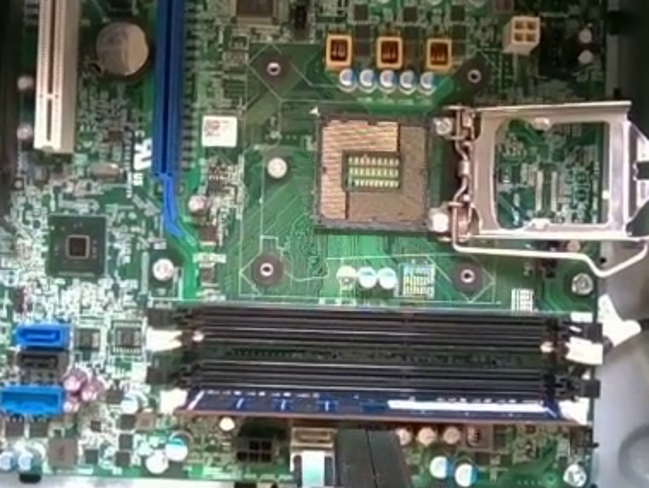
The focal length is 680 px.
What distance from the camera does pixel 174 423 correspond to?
25.7 centimetres

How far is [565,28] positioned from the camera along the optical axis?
0.255 m

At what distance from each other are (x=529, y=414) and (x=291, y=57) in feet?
0.505

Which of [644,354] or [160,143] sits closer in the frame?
[160,143]

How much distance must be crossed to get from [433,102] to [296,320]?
96 mm

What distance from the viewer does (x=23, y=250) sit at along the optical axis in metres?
0.256

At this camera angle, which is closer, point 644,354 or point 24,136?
point 24,136

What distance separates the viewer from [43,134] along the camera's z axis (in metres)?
0.241

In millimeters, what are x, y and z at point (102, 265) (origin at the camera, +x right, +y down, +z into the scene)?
(-84, 8, 256)

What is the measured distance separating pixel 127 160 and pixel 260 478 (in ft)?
0.428

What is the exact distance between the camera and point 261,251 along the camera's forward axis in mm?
256

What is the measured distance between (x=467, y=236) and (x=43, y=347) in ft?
0.534

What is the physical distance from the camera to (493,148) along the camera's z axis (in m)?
0.251

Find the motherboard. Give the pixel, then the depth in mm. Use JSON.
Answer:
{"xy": [268, 165], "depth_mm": 256}

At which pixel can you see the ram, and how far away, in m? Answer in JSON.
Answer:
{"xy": [369, 406], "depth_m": 0.240}

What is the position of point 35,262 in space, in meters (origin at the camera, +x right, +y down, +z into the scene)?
(-0.110, 0.007, 0.256)

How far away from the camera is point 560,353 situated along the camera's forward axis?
0.804 feet

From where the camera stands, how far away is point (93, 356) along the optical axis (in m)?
0.257
